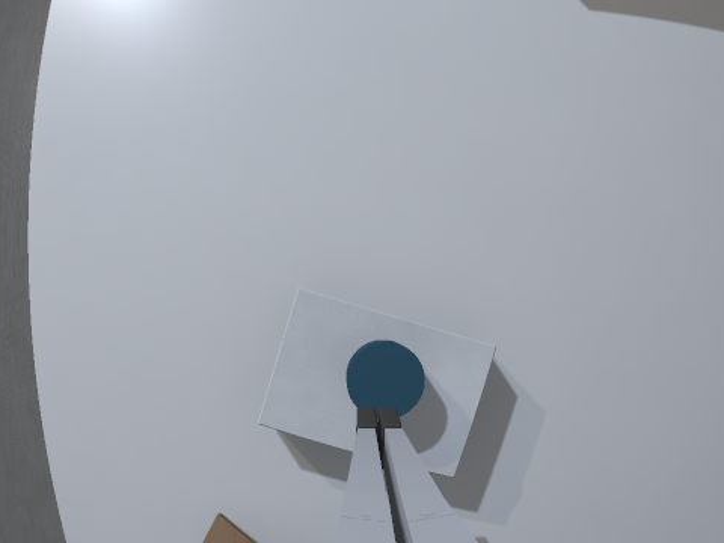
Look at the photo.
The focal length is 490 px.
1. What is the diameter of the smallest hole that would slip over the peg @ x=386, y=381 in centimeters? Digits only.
2.9
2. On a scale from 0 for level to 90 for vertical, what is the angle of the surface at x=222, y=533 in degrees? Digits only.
27
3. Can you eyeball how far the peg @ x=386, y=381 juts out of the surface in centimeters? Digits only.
1.5
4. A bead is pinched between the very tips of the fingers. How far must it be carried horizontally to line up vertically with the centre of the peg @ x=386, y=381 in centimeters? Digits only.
1.3
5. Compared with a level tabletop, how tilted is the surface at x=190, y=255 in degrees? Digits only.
0
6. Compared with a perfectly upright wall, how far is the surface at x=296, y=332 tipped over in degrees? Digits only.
90
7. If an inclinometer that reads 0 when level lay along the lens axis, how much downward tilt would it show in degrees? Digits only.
85
